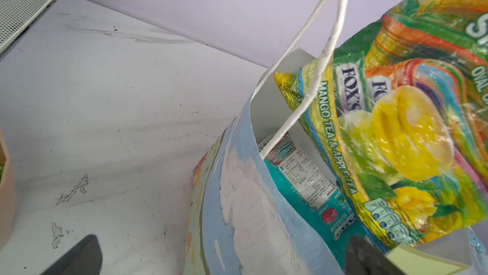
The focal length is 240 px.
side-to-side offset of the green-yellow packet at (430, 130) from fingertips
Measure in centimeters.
Right by 11.1 centimeters
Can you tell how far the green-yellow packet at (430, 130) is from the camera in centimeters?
Roughly 13.2 centimeters
